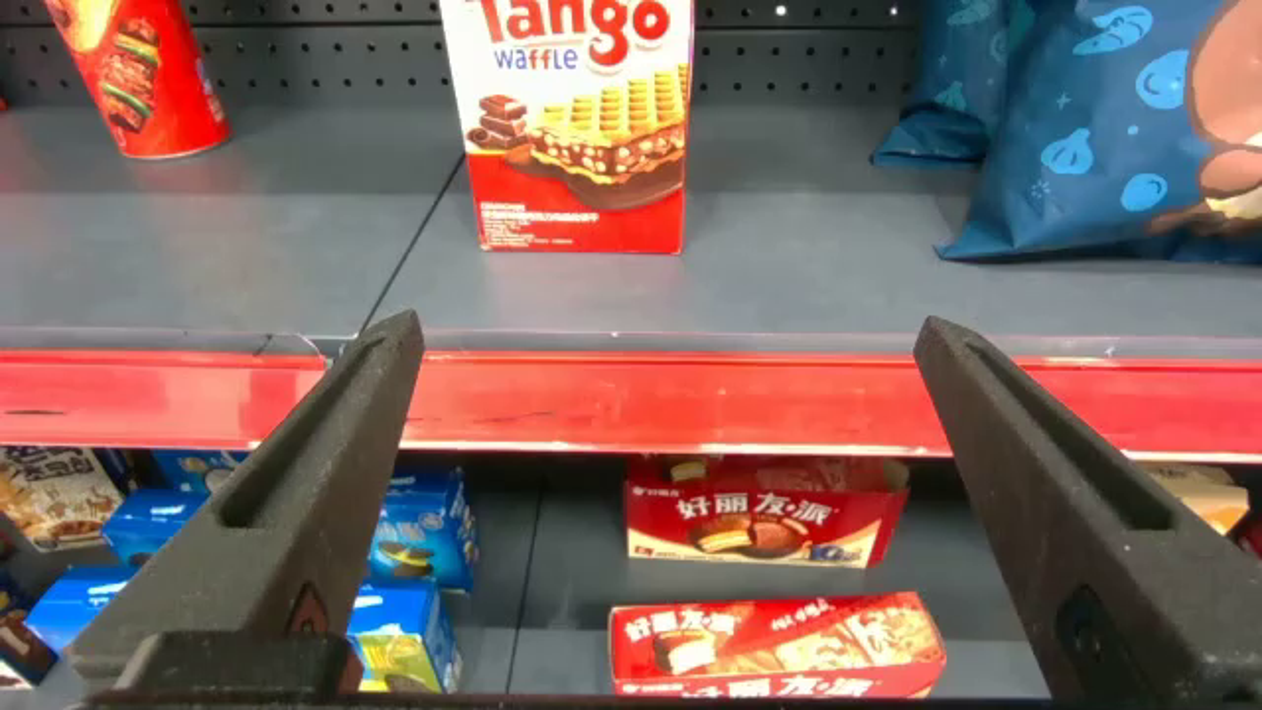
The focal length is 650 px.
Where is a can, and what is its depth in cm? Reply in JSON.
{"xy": [129, 38], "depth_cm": 36.5}
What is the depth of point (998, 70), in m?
0.35
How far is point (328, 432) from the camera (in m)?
0.09
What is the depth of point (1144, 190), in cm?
27.0
